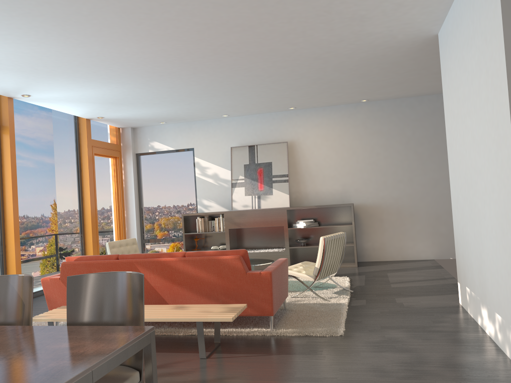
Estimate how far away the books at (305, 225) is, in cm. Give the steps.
Edge pixels: (292, 226), (318, 224)
Real size ≈ 49.9 cm
Size in pixels = √((318 − 292)² + (226 − 224)²) = 26 px
Focal length ≈ 440 px
Depth = focal length × real size / size in pixels = 440 × 49.9 / 26 = 844.5 cm
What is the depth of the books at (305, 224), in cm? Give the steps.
Edge pixels: (292, 225), (318, 223)
Real size ≈ 49.6 cm
Size in pixels = √((318 − 292)² + (225 − 223)²) = 26 px
Depth = focal length × real size / size in pixels = 440 × 49.6 / 26 = 839.4 cm
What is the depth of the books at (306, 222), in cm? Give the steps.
Edge pixels: (296, 222), (314, 222)
Real size ≈ 35.5 cm
Size in pixels = 314 − 296 = 18 px
Depth = focal length × real size / size in pixels = 440 × 35.5 / 18 = 867.8 cm
